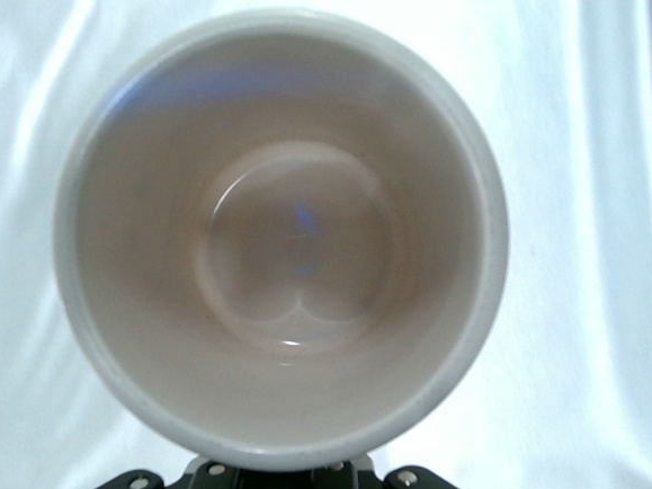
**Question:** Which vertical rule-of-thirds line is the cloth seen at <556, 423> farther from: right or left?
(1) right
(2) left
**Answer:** 2

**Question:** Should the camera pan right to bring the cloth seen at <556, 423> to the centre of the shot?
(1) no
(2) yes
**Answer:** 2

